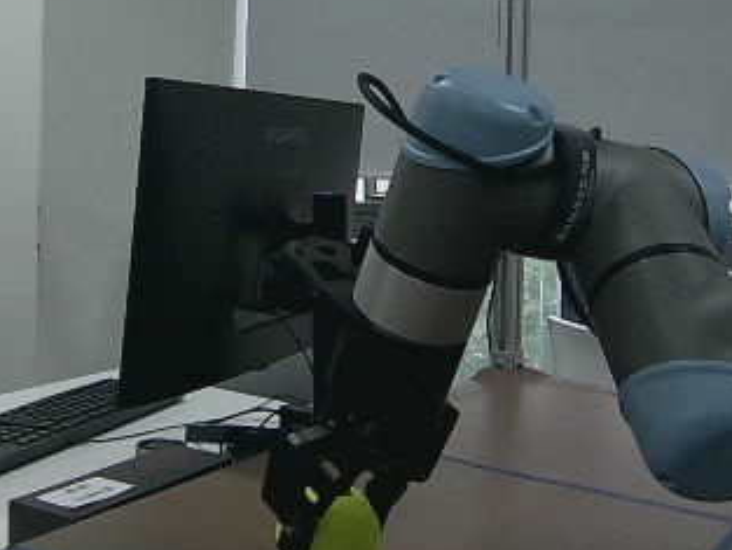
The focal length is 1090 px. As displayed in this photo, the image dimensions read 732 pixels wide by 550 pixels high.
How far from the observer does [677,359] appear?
519mm

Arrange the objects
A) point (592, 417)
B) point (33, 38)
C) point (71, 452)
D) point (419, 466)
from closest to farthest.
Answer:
point (419, 466)
point (592, 417)
point (71, 452)
point (33, 38)

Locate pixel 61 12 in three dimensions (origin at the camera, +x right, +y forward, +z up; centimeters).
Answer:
(-68.7, 237.7, 59.1)

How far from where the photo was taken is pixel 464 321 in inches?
24.65

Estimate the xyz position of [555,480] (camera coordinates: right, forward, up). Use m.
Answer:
(0.164, 0.978, -0.177)

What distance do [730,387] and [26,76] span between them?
2129mm

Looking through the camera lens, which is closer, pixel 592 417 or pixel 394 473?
pixel 394 473

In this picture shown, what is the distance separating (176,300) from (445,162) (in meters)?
0.56

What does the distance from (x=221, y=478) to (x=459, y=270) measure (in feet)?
1.40

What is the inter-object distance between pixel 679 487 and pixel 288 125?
81.1cm

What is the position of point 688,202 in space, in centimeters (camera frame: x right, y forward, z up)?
(16.9, 58.2, 3.9)

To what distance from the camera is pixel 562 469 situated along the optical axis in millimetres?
1010

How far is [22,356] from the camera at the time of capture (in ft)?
7.92

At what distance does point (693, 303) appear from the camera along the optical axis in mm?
531

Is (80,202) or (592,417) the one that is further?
(80,202)

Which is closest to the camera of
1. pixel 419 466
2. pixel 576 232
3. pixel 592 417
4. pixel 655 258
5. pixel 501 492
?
pixel 655 258

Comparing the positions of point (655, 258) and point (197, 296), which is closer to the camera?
point (655, 258)

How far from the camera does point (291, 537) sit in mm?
692

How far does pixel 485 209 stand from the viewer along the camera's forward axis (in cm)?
57.5

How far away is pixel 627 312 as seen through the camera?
0.55 m

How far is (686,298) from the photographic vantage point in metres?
0.53

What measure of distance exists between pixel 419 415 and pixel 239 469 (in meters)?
0.35

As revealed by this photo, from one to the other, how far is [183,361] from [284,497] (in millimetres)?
458
